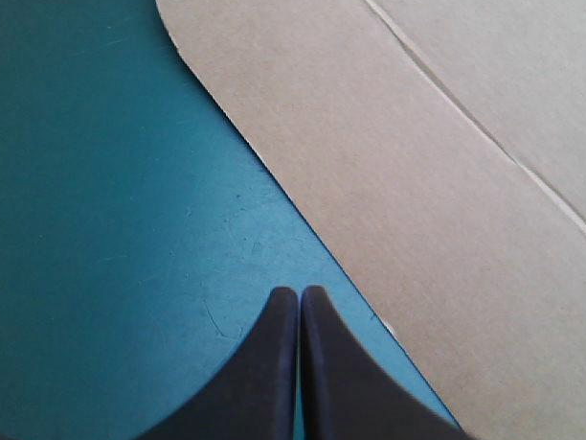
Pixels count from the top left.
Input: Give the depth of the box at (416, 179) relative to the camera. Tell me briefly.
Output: It's roughly 26.1 cm from the lens.
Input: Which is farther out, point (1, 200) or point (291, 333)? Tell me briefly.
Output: That's point (1, 200).
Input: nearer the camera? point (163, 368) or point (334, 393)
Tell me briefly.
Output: I'd say point (334, 393).
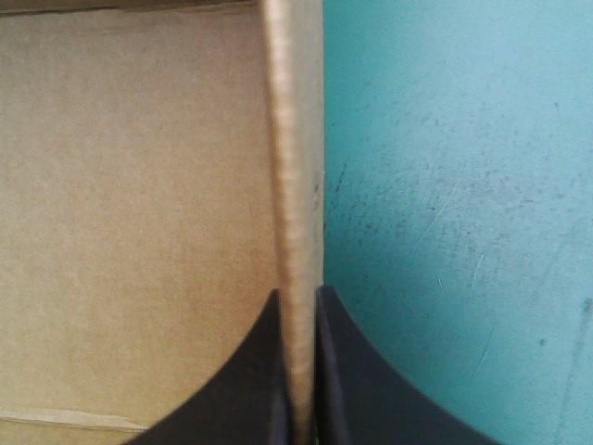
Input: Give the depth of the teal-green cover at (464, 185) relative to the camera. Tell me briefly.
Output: It's roughly 35.5 cm from the lens.
